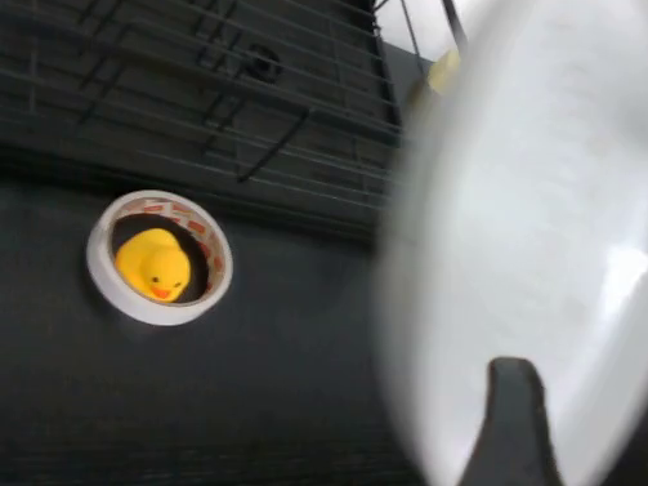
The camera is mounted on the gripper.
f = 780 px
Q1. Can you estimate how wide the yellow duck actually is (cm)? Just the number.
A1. 4.9

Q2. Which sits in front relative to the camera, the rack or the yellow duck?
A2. yellow duck

